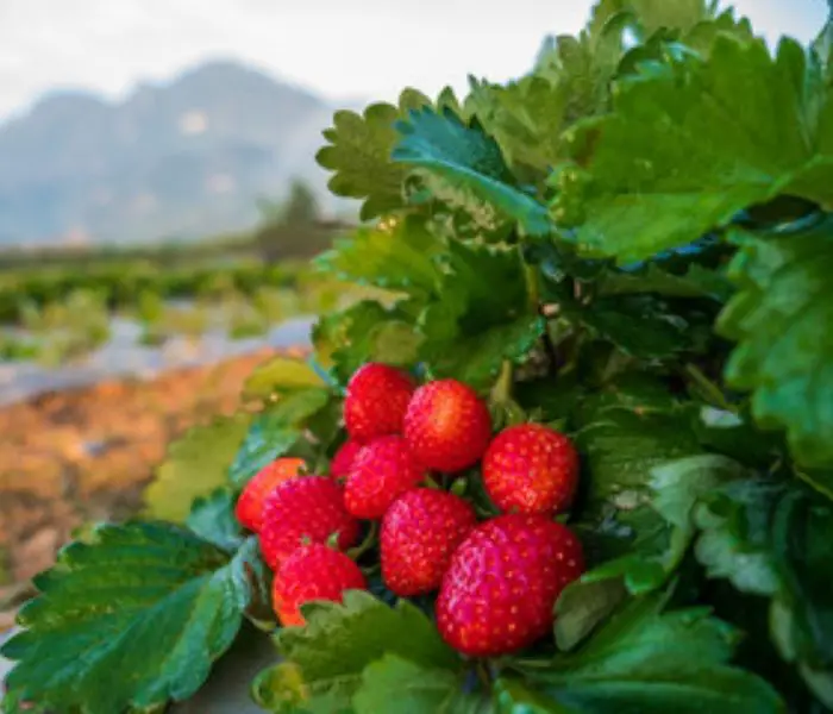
point (x=532, y=478) z-depth:
0.36 m
distance from the strawberry leaf located at (x=350, y=649) to the serrated leaf located at (x=655, y=666):
0.07 m
estimated depth of the strawberry cluster:
0.37 m
straight-line distance the strawberry cluster located at (x=425, y=515) to the red strawberry located at (x=506, y=583):
0.04 m
the red strawberry located at (x=506, y=583) range from camera:
0.34 m
depth at the serrated leaf located at (x=655, y=666):
0.31 m
